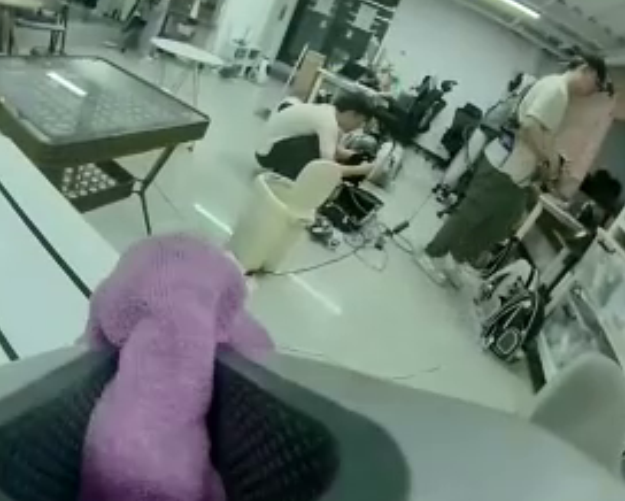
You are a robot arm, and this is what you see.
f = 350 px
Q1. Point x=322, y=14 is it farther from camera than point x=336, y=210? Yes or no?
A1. yes

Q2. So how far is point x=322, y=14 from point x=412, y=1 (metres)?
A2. distance from point x=322, y=14 to point x=412, y=1 is roughly 1.37 m

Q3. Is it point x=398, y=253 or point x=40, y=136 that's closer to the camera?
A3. The nearer to the camera, of point x=398, y=253 and point x=40, y=136, is point x=40, y=136.

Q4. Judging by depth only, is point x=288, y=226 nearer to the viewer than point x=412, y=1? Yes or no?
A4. yes

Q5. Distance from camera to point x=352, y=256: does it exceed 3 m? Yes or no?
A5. no

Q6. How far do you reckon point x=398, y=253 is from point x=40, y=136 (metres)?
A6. Straight-line distance, point x=398, y=253 to point x=40, y=136: 2.46 m.

